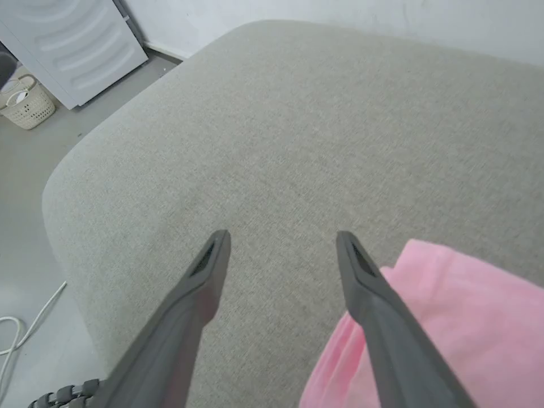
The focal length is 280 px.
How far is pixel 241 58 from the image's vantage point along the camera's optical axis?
366 millimetres

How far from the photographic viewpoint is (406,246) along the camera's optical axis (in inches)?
6.99

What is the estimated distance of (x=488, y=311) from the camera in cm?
14.8

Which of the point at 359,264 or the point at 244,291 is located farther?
the point at 244,291

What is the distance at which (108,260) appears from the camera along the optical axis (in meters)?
0.250

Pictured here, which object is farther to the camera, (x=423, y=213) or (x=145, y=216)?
(x=145, y=216)

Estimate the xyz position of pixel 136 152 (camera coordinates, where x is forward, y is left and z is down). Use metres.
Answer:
(0.312, 0.149, -0.056)

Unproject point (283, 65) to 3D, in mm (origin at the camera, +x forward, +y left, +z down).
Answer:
(328, -14, -164)

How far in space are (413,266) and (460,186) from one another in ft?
0.236

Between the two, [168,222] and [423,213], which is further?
[168,222]

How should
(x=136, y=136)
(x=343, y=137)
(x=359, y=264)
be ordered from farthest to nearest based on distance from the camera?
1. (x=136, y=136)
2. (x=343, y=137)
3. (x=359, y=264)

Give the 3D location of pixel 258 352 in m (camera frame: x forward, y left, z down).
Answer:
(0.173, 0.008, 0.092)

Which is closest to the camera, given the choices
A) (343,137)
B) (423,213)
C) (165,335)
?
(165,335)

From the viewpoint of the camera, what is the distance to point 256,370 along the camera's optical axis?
168 millimetres

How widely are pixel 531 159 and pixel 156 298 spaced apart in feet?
0.980

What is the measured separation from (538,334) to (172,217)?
25.9 cm

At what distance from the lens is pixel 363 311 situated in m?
0.078

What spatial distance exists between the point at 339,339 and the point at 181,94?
329 millimetres

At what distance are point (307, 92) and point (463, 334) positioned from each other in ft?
0.800

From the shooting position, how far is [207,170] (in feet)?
0.852

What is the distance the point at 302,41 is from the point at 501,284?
1.115ft

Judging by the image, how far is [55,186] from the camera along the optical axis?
34.0 centimetres

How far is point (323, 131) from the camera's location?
25.3 centimetres
